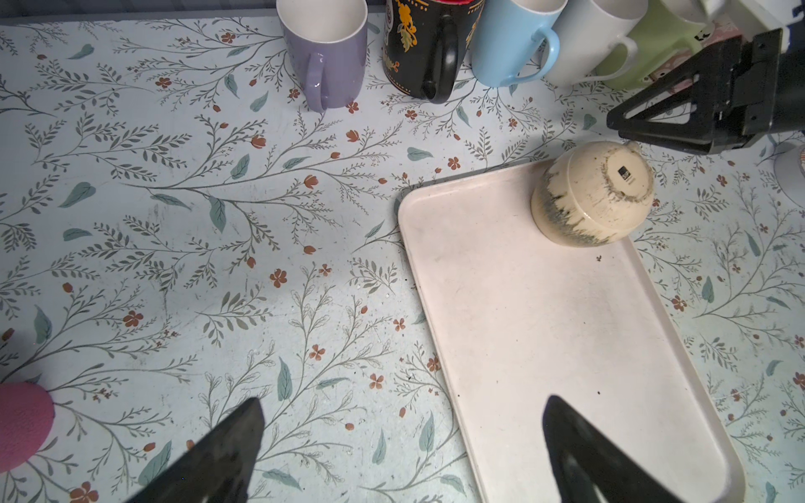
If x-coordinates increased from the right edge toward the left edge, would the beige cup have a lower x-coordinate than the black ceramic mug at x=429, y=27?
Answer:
yes
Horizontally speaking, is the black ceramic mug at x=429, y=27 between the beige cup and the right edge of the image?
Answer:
no
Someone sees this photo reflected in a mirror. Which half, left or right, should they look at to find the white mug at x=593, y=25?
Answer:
left
